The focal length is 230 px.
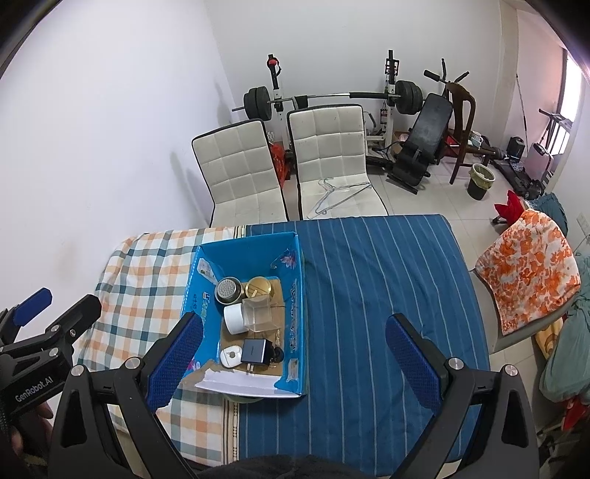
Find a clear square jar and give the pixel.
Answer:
[258,313]

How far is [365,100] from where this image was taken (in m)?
1.758

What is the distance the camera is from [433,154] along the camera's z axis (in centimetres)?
144.4

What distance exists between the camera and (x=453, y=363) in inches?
2.47

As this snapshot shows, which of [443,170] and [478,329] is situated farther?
[443,170]

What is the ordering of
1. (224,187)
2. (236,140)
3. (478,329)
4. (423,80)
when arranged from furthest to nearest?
(423,80)
(224,187)
(236,140)
(478,329)

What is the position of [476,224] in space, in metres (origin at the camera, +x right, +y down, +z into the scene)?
(1.495, -0.204, 1.393)

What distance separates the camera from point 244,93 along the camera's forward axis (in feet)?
5.932

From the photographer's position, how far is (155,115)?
84.3 cm

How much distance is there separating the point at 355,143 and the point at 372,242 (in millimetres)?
756

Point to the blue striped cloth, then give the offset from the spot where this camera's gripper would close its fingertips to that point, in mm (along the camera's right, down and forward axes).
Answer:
[375,288], offset (196, 55, 384)

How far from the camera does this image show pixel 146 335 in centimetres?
51.9

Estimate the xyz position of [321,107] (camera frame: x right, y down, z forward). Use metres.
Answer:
(0.142, -0.725, 0.979)

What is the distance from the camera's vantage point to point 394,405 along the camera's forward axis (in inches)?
13.77

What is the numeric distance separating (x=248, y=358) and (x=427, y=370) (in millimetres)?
427

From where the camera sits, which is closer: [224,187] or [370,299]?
[370,299]

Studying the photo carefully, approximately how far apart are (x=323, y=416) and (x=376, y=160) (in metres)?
1.958

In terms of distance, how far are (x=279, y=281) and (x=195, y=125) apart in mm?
1314

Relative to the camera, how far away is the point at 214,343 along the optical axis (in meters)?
0.475
